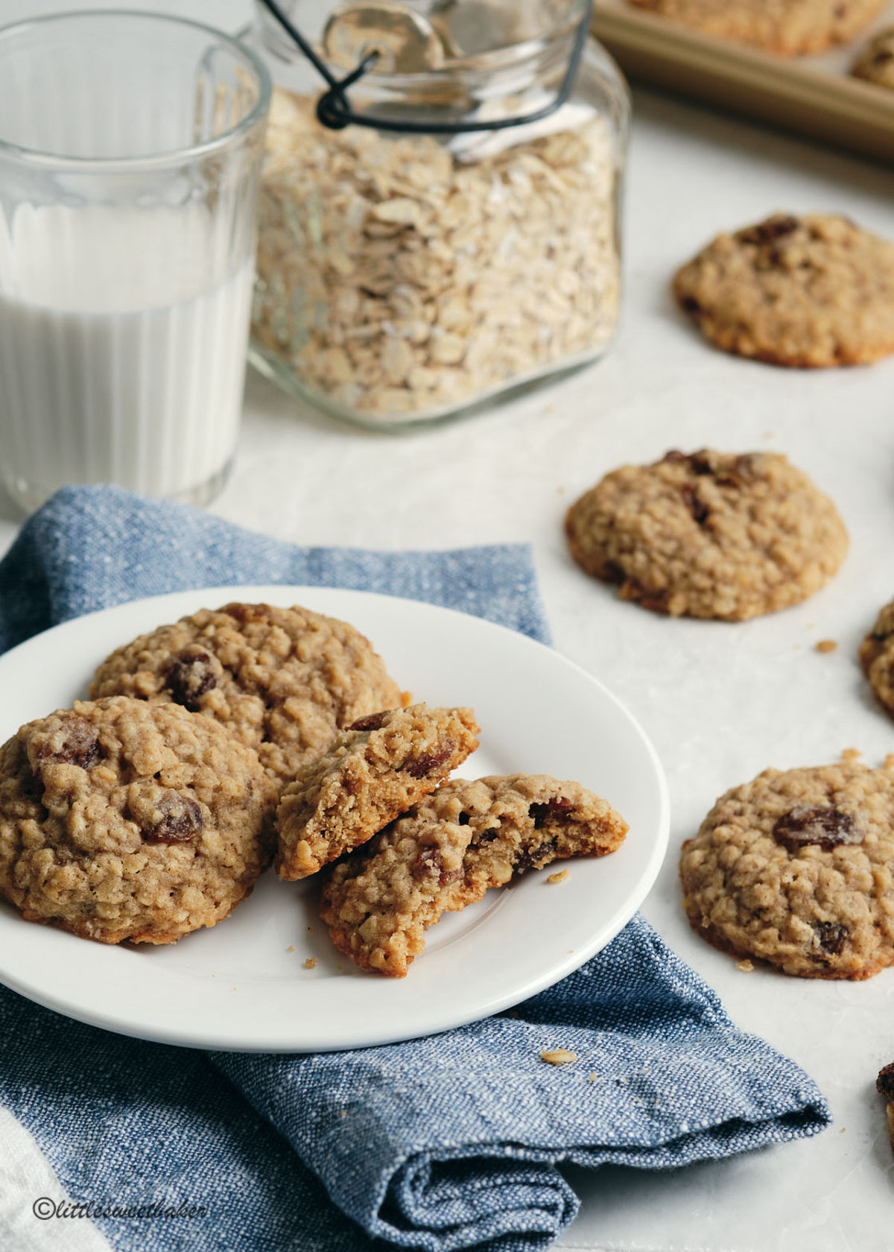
Give me the longest visible dimension of the cookie on parchment paper at column 708, row 533. ~76 mm
Which has the larger distance to the camera, the cookie on parchment paper at column 708, row 533 or the broken cookie half at column 456, row 859? the cookie on parchment paper
